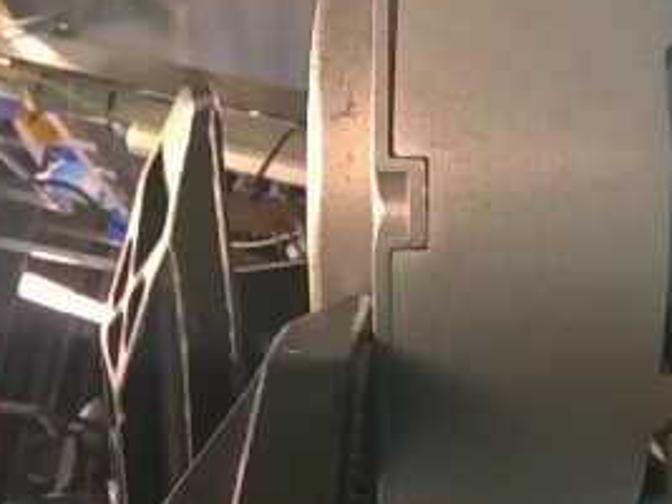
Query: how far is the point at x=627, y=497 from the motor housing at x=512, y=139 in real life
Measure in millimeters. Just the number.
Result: 36
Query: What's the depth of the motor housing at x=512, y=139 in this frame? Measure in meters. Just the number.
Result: 0.087
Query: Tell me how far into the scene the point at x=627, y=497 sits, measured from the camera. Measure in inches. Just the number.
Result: 3.7
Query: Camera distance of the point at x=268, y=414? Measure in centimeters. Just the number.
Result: 7.6
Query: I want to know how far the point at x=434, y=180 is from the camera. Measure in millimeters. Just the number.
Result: 87
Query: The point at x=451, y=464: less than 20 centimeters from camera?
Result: Yep
